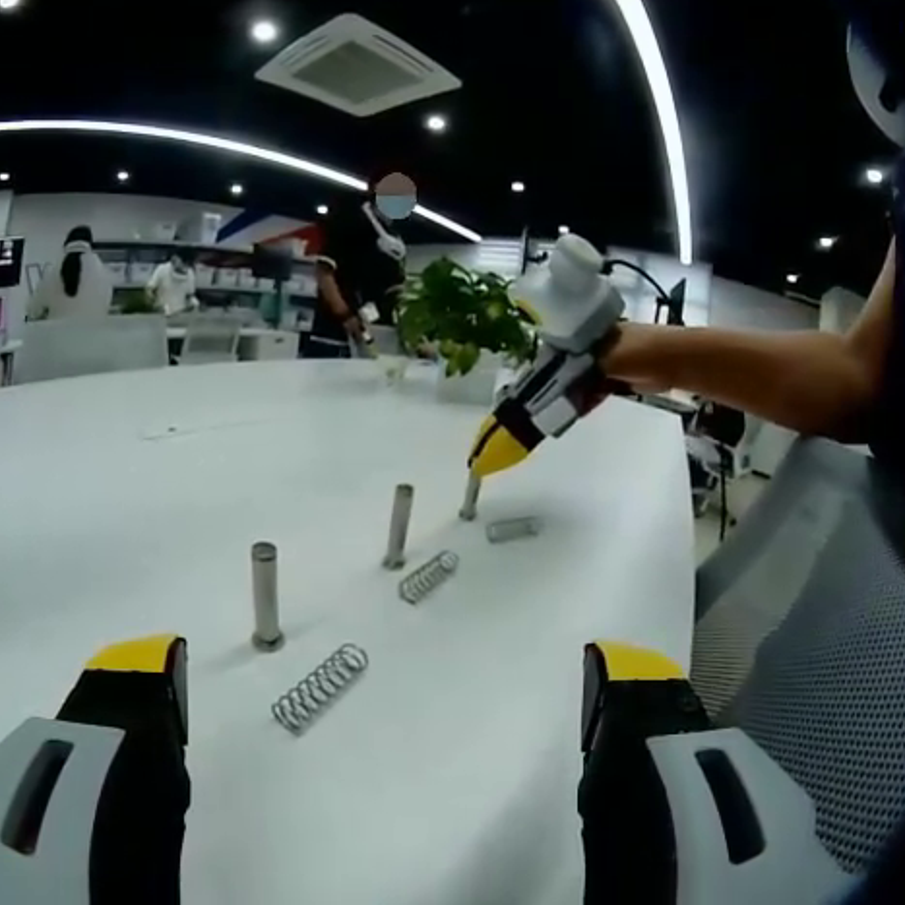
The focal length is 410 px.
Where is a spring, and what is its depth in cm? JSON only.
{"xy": [297, 710], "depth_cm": 14.8}
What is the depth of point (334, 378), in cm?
102.2
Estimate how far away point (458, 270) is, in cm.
85.0
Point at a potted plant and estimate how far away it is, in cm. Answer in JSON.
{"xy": [456, 312], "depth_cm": 82.6}
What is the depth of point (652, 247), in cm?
381.7
